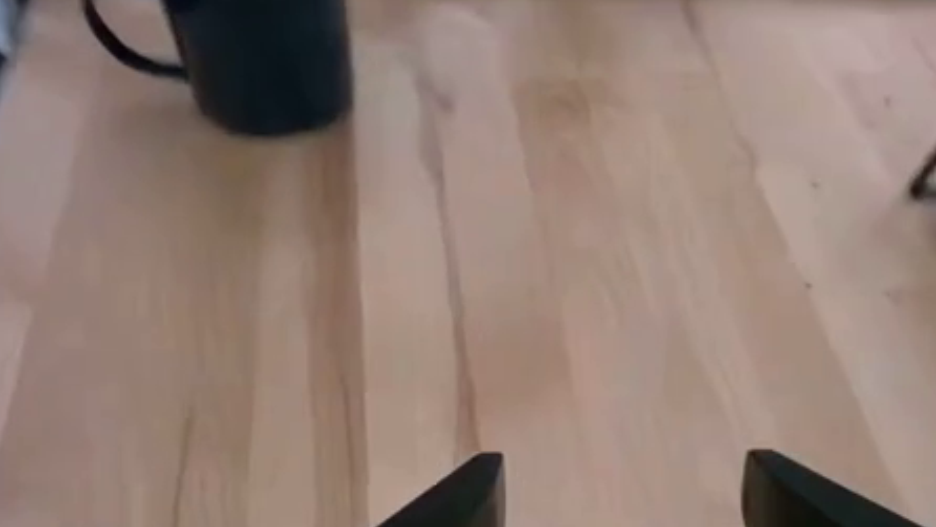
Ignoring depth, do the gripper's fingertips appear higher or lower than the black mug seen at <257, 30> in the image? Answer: The gripper's fingertips are lower in the image.
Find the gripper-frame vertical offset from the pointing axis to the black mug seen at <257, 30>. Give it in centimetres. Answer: The up/down offset of the black mug seen at <257, 30> from the tool axis, in the tool frame, is 9.0 centimetres up.
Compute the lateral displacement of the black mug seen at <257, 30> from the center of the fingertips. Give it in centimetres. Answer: Roughly 15.0 centimetres to the left for the black mug seen at <257, 30>.
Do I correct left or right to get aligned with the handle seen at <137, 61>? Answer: Going by the photo, left.
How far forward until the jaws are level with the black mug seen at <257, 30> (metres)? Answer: 0.250 metres along the approach axis.
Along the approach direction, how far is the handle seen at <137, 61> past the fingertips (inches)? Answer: 11.3 inches more.
